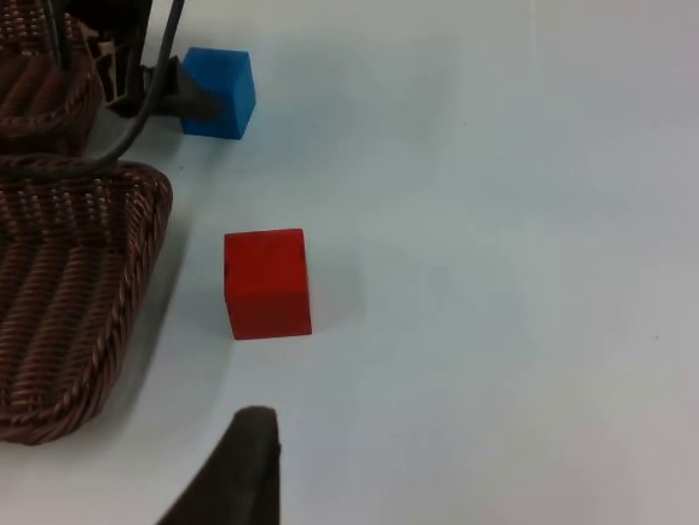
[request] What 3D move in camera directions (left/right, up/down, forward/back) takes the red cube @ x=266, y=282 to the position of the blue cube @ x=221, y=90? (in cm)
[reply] 4.1 cm left, 14.0 cm up, 12.0 cm forward
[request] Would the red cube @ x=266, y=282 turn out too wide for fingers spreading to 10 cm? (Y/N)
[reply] N
